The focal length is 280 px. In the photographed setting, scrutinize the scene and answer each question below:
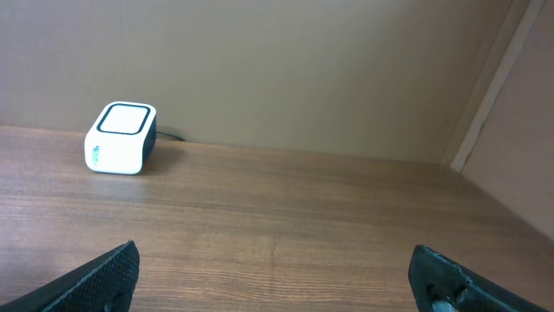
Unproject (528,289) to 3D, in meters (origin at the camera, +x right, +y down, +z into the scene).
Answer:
(0.332, 0.175, 0.364)

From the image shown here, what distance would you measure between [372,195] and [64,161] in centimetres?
55.1

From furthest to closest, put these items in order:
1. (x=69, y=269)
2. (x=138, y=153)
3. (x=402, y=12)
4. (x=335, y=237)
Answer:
(x=402, y=12)
(x=138, y=153)
(x=335, y=237)
(x=69, y=269)

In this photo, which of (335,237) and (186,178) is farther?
(186,178)

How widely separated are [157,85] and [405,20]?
1.695 feet

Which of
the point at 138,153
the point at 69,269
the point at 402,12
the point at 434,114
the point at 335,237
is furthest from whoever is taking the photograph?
the point at 434,114

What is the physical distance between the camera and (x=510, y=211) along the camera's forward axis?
548mm

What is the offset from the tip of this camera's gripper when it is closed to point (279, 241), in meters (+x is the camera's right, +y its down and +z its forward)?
(0.007, 0.081, 0.283)

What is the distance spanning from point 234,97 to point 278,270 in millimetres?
379

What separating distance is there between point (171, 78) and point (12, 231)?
35.7cm

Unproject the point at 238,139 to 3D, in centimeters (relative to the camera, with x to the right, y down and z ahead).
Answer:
(-8.1, -3.6, 63.7)

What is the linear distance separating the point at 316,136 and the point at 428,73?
0.917 ft

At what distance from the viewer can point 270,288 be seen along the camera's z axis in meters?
0.308

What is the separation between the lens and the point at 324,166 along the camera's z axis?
60.7cm

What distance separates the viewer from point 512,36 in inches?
22.92

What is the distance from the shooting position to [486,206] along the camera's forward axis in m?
0.552

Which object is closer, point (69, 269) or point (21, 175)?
point (69, 269)

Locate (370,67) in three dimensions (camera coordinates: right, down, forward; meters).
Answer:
(0.204, -0.186, 0.593)

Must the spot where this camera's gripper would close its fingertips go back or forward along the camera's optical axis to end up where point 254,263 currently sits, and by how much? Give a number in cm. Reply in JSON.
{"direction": "forward", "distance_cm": 24.1}

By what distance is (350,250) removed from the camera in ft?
1.248

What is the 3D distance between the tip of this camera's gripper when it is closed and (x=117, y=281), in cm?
4.8

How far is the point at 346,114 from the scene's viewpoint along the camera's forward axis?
63.5 centimetres

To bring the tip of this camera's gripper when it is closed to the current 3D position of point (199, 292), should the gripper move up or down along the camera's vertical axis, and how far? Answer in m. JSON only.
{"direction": "down", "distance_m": 0.108}

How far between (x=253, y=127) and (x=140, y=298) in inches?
16.39

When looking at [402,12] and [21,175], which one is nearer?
[21,175]

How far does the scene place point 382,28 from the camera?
0.561 m

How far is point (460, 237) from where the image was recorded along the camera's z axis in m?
0.446
